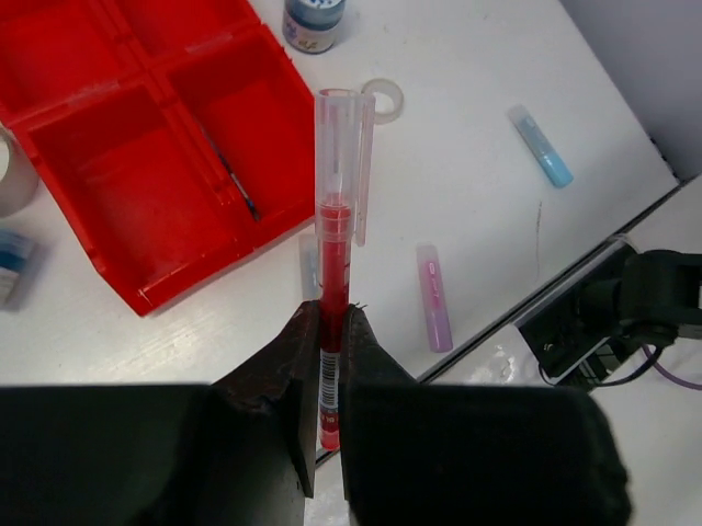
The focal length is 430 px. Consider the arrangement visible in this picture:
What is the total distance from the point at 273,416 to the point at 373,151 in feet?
1.54

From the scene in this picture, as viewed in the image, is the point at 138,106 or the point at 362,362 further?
the point at 138,106

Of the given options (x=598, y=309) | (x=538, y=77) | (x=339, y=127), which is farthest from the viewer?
(x=538, y=77)

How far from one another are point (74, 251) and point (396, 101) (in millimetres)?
383

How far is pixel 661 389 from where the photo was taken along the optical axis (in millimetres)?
529

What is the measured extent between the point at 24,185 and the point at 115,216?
3.13 inches

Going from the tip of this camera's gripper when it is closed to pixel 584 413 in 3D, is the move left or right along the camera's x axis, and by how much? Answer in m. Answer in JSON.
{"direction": "right", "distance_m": 0.024}

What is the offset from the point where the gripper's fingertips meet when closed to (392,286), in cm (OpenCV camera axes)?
(5.1, 0.5, 32.4)

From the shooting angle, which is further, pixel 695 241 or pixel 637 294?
pixel 695 241

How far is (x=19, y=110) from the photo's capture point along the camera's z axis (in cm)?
37.2

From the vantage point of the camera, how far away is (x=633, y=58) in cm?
60.2

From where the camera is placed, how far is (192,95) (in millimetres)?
426

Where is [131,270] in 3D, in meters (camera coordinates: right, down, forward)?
(-0.206, 0.003, 0.402)

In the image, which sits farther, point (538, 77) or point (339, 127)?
point (538, 77)

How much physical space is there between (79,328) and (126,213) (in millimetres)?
117

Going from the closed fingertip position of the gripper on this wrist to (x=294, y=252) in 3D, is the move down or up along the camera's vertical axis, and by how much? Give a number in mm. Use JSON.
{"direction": "up", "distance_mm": 32}

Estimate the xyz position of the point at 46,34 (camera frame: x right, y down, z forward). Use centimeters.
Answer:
(-31.1, -23.7, 43.5)

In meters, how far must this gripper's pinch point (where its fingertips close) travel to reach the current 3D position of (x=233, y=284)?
0.31

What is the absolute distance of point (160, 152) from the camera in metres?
0.44

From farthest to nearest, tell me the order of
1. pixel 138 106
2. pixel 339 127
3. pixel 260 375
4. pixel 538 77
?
pixel 538 77, pixel 138 106, pixel 339 127, pixel 260 375

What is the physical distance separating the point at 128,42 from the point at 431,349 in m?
0.41

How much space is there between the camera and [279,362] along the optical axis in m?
0.09

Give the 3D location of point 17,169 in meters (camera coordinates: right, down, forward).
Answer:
(-0.299, -0.087, 0.381)

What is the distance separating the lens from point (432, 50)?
54.0cm

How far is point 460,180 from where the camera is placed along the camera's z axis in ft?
1.69

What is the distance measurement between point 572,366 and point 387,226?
10.67 inches

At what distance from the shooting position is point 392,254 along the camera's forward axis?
1.574ft
